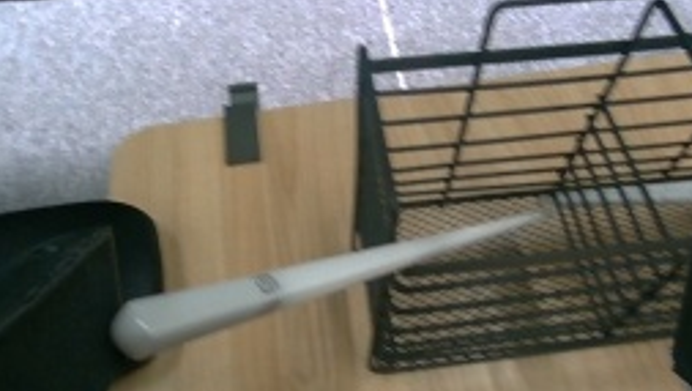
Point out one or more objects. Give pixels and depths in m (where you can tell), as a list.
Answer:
- grey utensil (337, 280): 0.128 m
- wire basket (614, 187)

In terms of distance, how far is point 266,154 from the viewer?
0.350 meters

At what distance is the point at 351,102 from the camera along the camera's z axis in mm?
371

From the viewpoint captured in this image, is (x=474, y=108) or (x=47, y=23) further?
(x=47, y=23)

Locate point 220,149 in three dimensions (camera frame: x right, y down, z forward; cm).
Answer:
(-7.5, -2.7, 35.3)

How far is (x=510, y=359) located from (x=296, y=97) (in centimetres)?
98.6

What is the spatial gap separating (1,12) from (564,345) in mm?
1509

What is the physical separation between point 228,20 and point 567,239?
3.862 ft

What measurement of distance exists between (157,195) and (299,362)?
0.128 meters

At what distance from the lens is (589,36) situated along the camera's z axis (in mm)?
1285

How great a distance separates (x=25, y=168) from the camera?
1.127 meters

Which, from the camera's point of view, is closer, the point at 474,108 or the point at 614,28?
the point at 474,108

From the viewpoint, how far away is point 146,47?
4.255ft

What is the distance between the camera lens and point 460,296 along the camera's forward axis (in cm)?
29.7

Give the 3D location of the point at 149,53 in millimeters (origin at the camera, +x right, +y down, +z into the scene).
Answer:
(-425, -306, 1287)

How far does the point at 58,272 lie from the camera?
0.071 m

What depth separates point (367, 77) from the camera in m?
0.190

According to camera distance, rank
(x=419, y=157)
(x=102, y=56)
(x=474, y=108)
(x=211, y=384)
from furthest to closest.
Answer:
(x=102, y=56) → (x=474, y=108) → (x=419, y=157) → (x=211, y=384)
